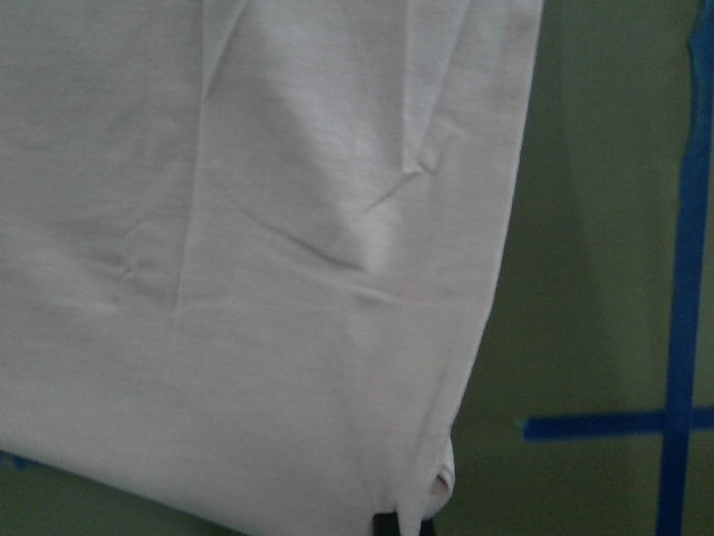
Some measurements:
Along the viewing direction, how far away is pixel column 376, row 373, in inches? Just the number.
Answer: 7.4
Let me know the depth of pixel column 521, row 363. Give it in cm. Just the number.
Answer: 19.9
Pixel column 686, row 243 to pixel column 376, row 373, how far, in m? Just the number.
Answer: 0.125
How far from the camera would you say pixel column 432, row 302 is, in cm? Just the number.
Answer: 19.1
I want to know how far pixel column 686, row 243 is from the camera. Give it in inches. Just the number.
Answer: 7.5
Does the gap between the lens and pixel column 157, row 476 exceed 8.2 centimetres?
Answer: Yes.
